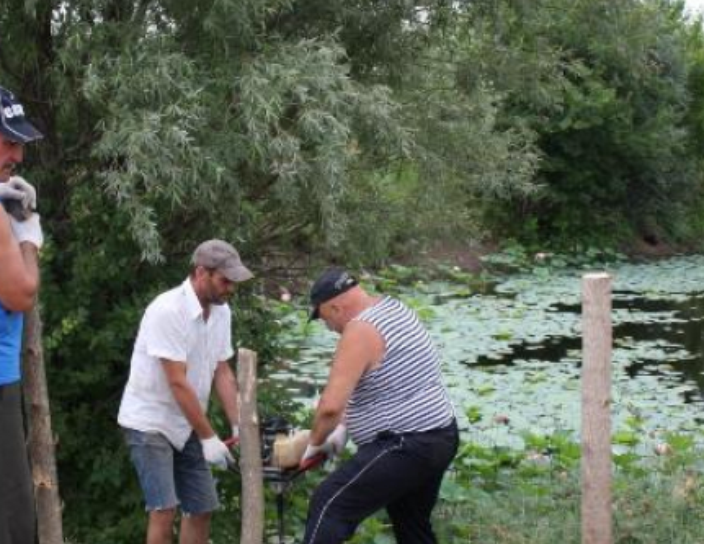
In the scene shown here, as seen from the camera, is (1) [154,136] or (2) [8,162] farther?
(1) [154,136]

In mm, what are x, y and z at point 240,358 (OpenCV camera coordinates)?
(-412, 321, 5183)

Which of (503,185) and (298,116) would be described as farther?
(503,185)

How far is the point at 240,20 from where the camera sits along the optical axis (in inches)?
317

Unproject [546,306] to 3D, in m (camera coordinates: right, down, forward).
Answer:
(2.68, 0.48, 19.36)

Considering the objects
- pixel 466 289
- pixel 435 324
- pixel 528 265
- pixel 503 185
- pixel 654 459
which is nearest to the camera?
pixel 654 459

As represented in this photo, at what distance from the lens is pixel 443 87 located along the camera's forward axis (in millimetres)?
10138

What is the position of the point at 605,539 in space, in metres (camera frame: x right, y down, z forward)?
(0.78, 0.83, 4.30)

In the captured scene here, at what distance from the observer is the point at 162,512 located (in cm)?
622

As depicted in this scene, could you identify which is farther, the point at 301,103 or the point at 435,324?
the point at 435,324

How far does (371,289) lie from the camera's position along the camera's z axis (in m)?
19.2

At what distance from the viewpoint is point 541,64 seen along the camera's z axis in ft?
35.5

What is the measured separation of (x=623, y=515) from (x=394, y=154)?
338cm

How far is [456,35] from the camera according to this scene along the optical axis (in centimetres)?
1031

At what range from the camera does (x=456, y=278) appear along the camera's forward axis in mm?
21941

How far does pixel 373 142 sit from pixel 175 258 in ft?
4.46

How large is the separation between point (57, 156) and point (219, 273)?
2864 mm

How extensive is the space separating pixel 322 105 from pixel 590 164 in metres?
19.7

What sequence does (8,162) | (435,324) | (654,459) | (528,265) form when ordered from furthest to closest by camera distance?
(528,265) → (435,324) → (654,459) → (8,162)

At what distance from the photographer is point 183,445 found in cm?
625

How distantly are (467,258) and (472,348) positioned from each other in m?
9.13

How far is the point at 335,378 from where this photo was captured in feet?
19.0

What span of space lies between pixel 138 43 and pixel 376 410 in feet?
9.71
